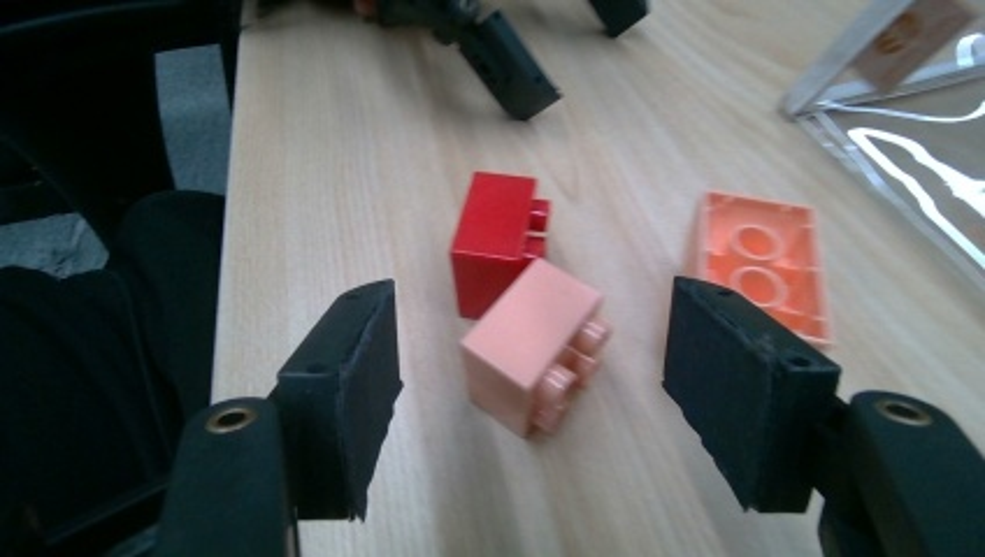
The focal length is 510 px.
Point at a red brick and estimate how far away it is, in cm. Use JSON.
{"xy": [498, 237], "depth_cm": 13.4}
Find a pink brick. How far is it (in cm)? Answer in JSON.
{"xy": [535, 344], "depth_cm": 11.6}
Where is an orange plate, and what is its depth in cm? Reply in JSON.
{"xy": [765, 265], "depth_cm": 13.8}
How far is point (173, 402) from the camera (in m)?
0.185
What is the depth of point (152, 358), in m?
0.193
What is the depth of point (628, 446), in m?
0.132
